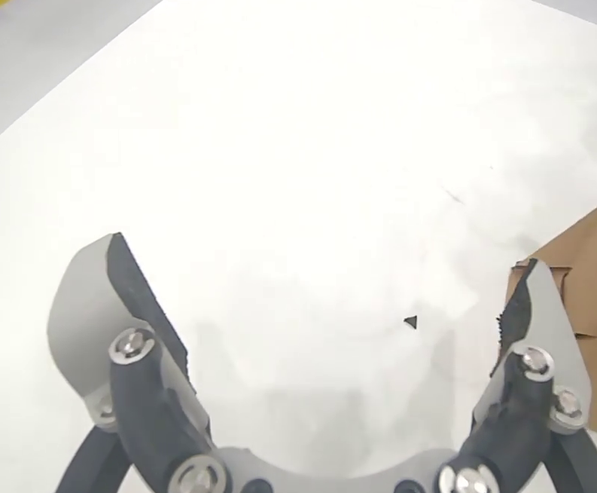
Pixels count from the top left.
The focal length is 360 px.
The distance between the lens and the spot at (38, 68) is 48.8 inches.
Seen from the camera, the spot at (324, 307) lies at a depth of 7.6 inches.
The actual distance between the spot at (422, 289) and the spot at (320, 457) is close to 4.0 inches.
